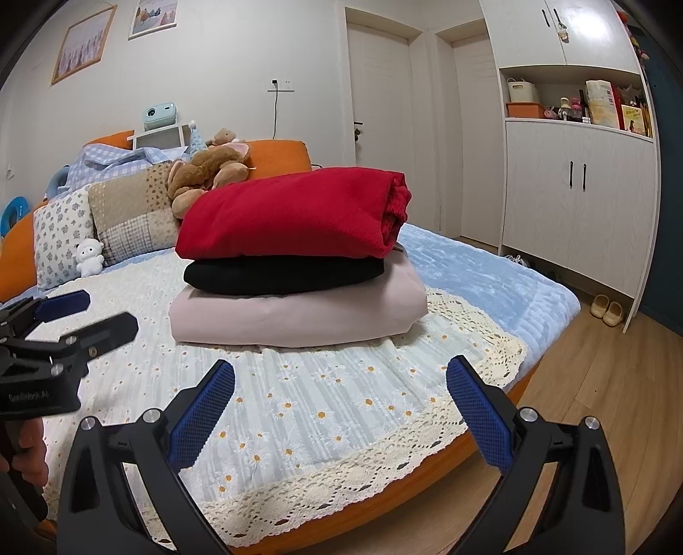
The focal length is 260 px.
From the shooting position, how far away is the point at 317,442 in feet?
0.529

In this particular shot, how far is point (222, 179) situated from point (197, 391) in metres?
0.937

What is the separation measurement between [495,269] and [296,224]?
0.330m

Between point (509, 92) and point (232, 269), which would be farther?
point (509, 92)

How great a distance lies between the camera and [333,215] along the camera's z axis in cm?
21.5

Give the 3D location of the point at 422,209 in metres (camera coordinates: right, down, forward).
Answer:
(0.671, -0.625, 2.065)

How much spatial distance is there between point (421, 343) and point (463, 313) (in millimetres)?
68

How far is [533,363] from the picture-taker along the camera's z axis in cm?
22.0

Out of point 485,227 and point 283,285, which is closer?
point 283,285

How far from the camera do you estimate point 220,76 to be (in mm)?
997

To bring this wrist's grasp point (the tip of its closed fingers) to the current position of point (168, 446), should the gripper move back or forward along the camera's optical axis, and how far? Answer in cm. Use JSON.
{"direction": "back", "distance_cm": 7.7}

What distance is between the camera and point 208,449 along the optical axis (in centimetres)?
14.5

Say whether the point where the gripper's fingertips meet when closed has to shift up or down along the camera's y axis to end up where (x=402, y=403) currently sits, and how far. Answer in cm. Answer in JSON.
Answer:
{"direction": "down", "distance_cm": 5.7}

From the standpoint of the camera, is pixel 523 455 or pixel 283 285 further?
pixel 283 285

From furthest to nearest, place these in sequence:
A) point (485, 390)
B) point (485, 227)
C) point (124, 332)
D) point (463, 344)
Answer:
1. point (485, 227)
2. point (463, 344)
3. point (124, 332)
4. point (485, 390)

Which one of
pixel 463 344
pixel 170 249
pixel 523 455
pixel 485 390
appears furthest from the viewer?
pixel 170 249

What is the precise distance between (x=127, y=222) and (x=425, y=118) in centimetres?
207.6

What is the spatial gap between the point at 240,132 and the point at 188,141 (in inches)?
11.88

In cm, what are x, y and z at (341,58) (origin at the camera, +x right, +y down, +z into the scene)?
(-0.2, -149.4, 125.5)

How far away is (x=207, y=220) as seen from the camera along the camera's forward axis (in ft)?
0.871

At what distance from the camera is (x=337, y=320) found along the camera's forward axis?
9.52 inches

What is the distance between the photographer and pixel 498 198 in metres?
1.681

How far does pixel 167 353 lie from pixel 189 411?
24.2 centimetres

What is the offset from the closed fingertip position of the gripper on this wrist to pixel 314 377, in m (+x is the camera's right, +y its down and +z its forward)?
(-0.025, 0.044, 0.089)

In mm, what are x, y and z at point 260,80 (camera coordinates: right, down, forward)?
(-469, -1171, 1113)

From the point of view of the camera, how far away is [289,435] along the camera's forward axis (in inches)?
6.51

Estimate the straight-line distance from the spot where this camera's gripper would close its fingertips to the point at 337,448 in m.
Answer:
0.083
